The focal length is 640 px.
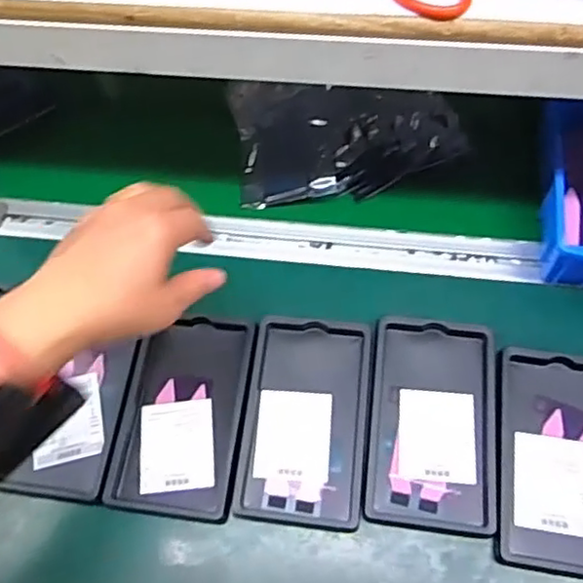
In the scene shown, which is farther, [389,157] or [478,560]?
[389,157]

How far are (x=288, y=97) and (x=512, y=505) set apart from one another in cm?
41.6

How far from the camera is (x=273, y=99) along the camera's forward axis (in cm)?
63.7

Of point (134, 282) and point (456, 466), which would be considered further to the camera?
point (456, 466)

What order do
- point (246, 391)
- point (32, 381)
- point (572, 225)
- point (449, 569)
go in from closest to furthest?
point (32, 381) → point (449, 569) → point (246, 391) → point (572, 225)

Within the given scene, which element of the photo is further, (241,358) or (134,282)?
(241,358)

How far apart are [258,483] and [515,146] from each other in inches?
14.82

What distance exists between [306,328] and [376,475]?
126 mm

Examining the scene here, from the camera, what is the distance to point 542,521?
0.468 m

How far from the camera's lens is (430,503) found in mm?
474

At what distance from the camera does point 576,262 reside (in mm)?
528

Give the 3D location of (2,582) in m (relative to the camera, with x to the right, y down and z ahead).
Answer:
(-0.212, 0.213, 0.469)

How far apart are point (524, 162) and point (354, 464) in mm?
318

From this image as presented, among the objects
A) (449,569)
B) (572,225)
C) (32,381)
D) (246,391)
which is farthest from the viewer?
(572,225)

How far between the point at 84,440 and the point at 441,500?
0.903 feet

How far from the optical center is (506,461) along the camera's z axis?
1.577ft

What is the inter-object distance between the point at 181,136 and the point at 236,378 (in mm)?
556

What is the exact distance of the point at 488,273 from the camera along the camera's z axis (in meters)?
0.575

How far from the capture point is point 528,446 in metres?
0.496

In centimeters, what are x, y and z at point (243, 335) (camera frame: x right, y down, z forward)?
(-4.0, 3.6, 52.4)

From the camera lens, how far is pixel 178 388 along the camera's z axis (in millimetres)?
522

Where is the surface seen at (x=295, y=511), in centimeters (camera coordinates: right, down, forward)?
(0.3, 16.1, 47.5)

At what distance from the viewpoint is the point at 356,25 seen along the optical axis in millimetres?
397
